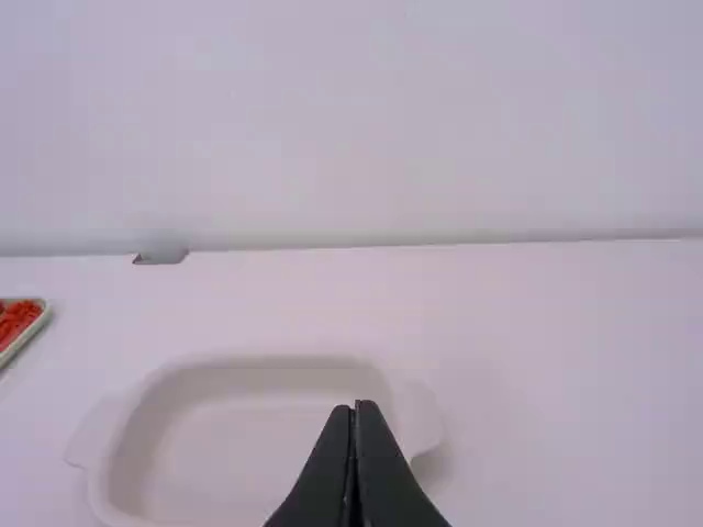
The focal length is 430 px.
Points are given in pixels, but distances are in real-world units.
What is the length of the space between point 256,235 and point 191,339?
0.207m

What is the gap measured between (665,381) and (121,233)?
2.111 feet

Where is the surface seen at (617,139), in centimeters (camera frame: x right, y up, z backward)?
(33.4, 16.2, -53.8)

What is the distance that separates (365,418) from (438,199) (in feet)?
1.698

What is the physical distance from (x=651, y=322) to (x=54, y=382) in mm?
573

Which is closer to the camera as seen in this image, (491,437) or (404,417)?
(404,417)

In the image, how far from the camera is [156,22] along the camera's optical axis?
47.0 centimetres

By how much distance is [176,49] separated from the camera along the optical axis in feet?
1.585

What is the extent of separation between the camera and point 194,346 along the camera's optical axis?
0.413 meters

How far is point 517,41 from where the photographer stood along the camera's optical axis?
0.483 metres

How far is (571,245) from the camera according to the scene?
22.86 inches

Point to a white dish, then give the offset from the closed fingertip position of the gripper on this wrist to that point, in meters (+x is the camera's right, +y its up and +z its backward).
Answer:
(254, 368), offset (-0.080, -0.046, -0.253)

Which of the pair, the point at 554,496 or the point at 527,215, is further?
the point at 527,215

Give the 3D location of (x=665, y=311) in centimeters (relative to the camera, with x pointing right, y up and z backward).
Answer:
(33.1, -4.5, -45.2)

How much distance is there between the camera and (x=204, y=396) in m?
0.343

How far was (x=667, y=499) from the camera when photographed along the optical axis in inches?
10.96

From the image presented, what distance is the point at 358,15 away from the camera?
0.470m

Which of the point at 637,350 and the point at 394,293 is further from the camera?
the point at 394,293
